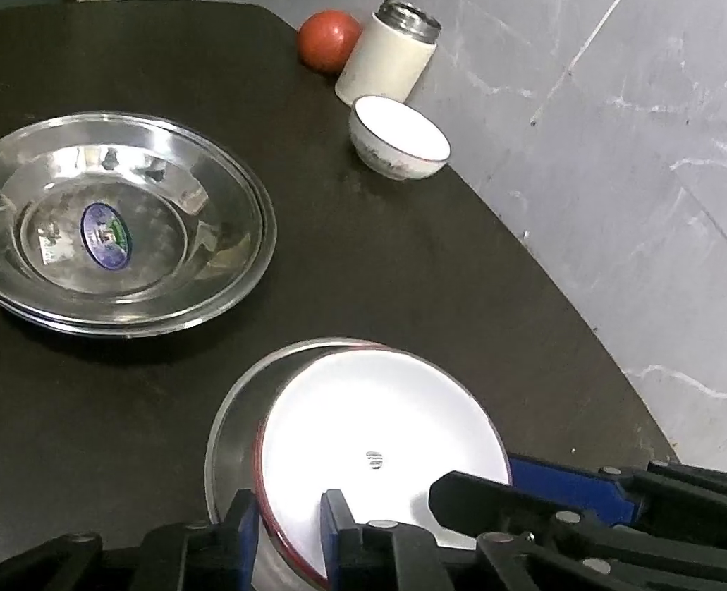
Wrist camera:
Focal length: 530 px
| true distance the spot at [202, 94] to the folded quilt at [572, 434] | Not found. |
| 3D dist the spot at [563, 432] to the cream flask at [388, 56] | 34.0 centimeters. |
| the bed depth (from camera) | No bed in view. |
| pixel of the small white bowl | [399, 137] |
